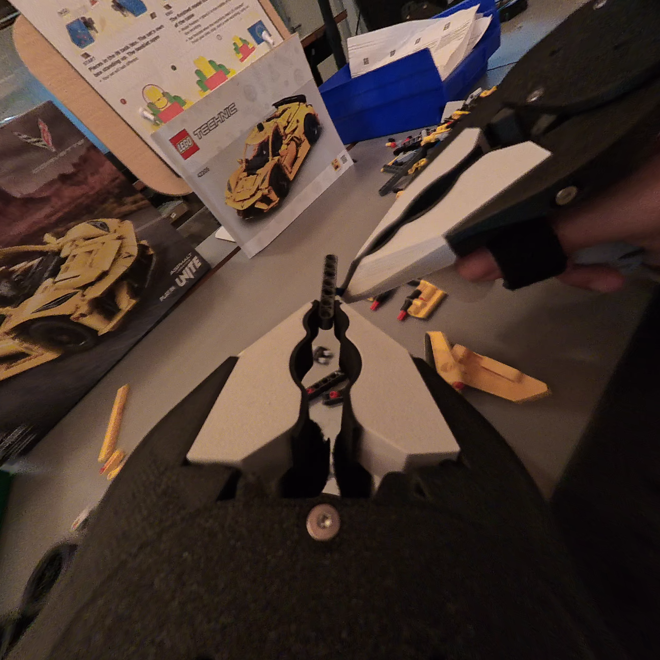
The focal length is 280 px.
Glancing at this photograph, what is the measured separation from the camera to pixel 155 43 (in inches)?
14.73

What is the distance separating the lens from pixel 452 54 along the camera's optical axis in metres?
0.44

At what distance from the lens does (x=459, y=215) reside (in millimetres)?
112

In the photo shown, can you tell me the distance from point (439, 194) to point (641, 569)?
171mm

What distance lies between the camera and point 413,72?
1.404 feet

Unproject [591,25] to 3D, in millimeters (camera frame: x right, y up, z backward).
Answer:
(100, 117, -106)

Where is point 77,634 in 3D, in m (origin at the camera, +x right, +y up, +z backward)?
(-0.035, -0.042, -0.038)

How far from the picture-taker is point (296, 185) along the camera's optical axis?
473 millimetres

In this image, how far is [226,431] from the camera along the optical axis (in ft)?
0.23

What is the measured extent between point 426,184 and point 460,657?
161 mm

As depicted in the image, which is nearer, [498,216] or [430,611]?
[430,611]

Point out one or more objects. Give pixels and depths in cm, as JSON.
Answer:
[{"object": "black beam", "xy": [328, 282], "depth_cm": 15.0}]

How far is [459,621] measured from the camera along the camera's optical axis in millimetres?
39

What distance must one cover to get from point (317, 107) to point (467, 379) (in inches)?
19.53

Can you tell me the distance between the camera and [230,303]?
0.41m

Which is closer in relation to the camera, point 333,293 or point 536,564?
point 536,564

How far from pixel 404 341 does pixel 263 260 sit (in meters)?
0.30

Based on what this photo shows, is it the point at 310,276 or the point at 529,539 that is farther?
the point at 310,276
